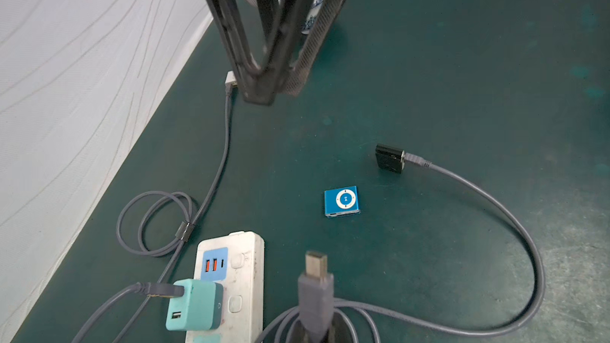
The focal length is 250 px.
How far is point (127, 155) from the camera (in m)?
0.512
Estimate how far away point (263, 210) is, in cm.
33.6
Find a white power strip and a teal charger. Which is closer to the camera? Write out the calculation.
White power strip: pixel (231, 257), depth ≈ 28.5 cm
Teal charger: pixel (195, 309), depth ≈ 23.0 cm
Depths: 23.0 < 28.5
Answer: teal charger
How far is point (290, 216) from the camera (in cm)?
31.8
